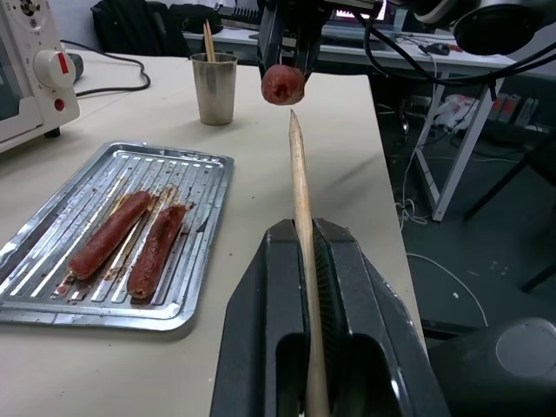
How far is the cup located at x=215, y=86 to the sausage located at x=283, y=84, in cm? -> approximately 24.9 cm
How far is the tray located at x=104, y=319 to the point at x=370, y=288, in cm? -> approximately 17.9 cm
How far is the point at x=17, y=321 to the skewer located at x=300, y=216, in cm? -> approximately 18.5 cm
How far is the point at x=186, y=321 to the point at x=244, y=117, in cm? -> approximately 36.7 cm
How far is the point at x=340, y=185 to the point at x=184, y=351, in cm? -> approximately 22.7 cm
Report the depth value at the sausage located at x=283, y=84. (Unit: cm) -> approximately 22.4 cm
